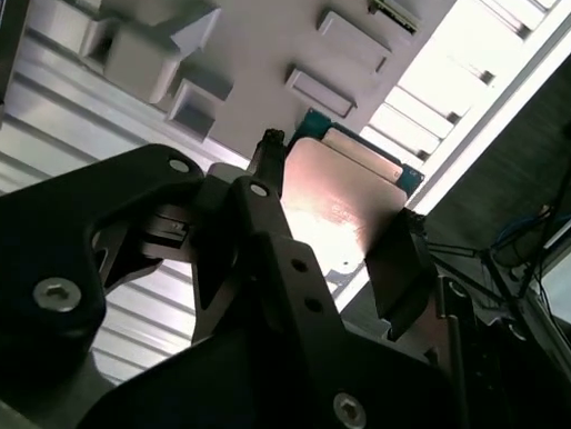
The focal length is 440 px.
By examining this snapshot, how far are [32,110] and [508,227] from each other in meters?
1.370

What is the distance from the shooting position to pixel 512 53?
33.5cm

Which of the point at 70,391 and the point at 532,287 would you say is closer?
the point at 70,391

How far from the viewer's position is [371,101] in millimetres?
352

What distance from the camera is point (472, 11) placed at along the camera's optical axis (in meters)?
0.321

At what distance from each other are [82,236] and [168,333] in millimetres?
464

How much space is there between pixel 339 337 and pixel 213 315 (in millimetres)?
33

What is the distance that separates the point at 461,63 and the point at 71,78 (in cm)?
31.2

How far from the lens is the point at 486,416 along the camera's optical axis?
0.237 ft

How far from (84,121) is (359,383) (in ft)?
1.245

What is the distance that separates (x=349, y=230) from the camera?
0.488 feet

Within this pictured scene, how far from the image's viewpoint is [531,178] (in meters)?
1.296

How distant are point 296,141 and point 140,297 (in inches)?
15.75

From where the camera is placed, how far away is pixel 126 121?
1.249ft

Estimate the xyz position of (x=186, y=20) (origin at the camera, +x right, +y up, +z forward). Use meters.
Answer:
(-0.058, 0.112, 0.260)

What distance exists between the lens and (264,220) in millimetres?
99

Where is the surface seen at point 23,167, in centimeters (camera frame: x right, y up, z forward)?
(-23.8, 4.3, 40.8)

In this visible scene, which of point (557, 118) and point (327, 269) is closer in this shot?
point (327, 269)

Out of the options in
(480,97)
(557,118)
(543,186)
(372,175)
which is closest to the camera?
(372,175)

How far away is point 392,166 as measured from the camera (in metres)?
0.139

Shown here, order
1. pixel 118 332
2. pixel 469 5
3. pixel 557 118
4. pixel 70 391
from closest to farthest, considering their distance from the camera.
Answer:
pixel 70 391 < pixel 469 5 < pixel 118 332 < pixel 557 118

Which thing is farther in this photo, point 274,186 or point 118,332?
point 118,332

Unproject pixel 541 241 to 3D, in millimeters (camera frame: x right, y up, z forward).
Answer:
(686, -73, 1147)
